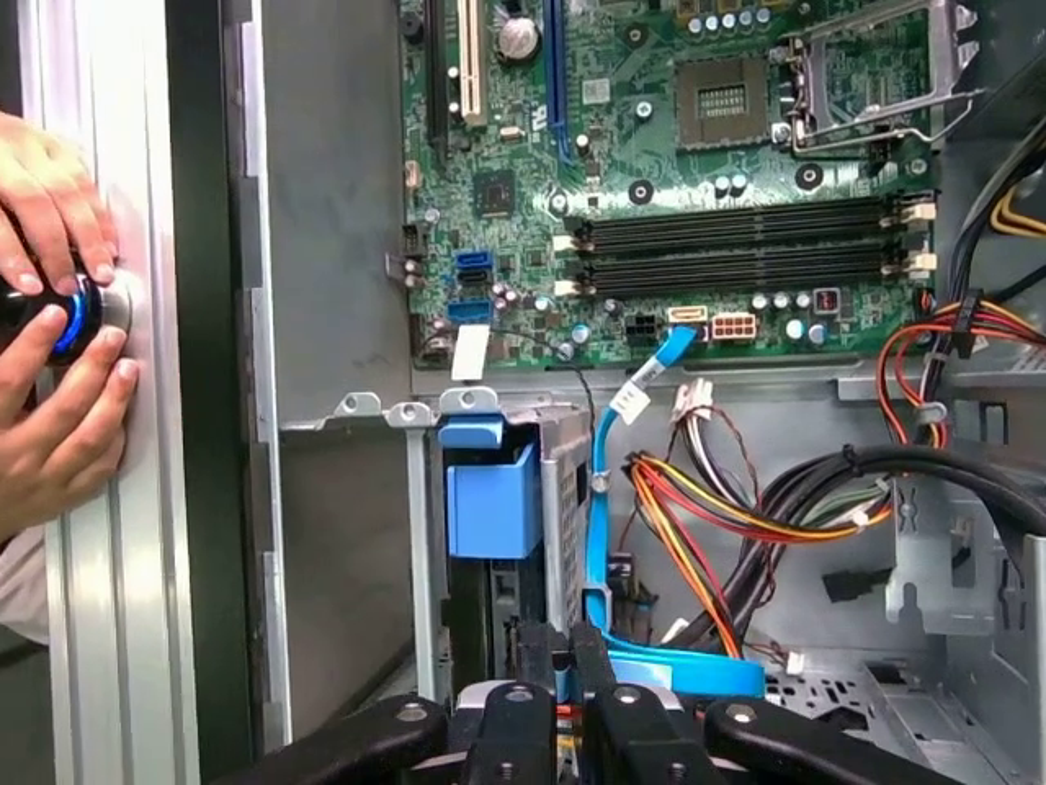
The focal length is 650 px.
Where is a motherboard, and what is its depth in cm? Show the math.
Position in the image: (630, 170)
Edges: (406, 184), (934, 184)
Size in the image = 934 - 406 = 528 px
Actual size ≈ 24.4 cm
Depth = focal length × actual size / size in the image = 650 × 24.4 / 528 = 30.0 cm
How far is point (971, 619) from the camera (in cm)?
24.1
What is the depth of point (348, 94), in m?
0.29
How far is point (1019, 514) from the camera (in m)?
0.19
